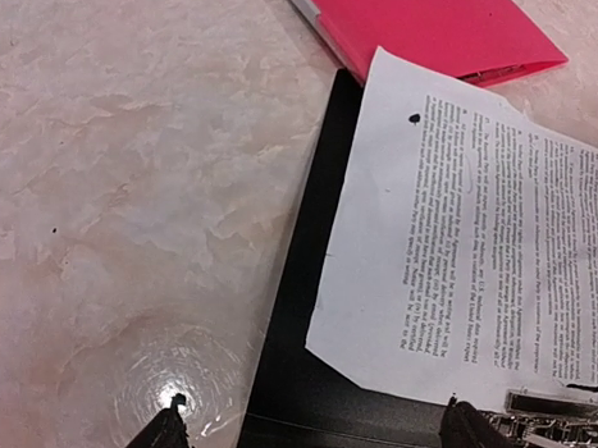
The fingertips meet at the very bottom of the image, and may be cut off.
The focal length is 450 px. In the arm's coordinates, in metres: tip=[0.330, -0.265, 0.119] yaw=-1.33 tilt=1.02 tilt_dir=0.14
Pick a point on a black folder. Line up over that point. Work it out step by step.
Black folder: pixel (327, 443)
Going straight down, the gripper lands at: (294, 442)
Error right in the picture ≈ 0.013 m
Error up in the picture ≈ 0.000 m
Picture right, in the arm's axes = (cos(yaw), sin(yaw)) = (cos(-1.33), sin(-1.33)) = (0.238, -0.971)
Picture up, in the arm's axes = (-sin(yaw), cos(yaw)) = (0.971, 0.238)
Move = error right · picture right + error up · picture up = 0.013 · (0.238, -0.971) + 0.000 · (0.971, 0.238) = (0.003, -0.013) m
New position = tip + move = (0.330, -0.265) + (0.003, -0.013) = (0.333, -0.278) m
Distance to move = √(0.003² + (-0.013)²) = 0.013 m
Lined up before the move (within 0.02 m)? 0.013 < 0.02, so yes
